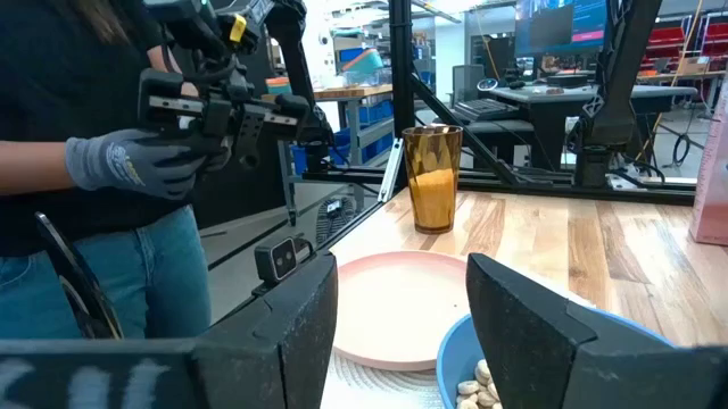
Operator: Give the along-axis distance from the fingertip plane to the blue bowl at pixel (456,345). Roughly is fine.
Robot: About 12cm.
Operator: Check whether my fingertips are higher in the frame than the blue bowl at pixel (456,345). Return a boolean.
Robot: True.
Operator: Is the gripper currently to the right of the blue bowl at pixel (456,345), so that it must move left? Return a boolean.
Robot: False
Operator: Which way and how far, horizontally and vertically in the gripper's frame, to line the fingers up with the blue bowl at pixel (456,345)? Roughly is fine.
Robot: Right by 6cm / down by 14cm.
